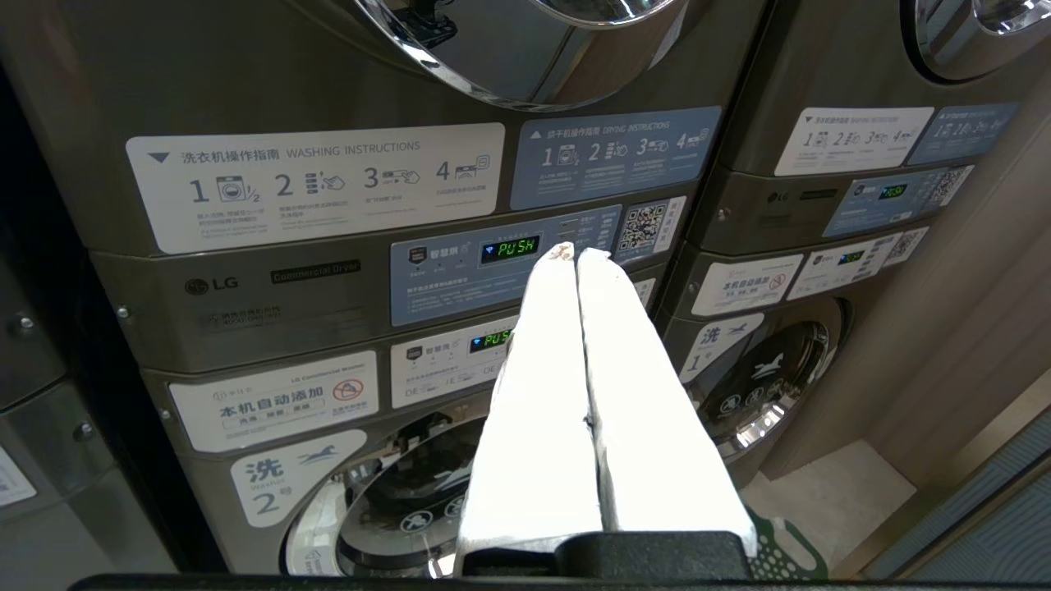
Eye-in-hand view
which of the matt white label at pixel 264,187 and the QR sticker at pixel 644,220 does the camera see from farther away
QR sticker
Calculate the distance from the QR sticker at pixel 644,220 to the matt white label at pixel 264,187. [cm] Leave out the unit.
44.0
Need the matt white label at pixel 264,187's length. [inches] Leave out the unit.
11.1
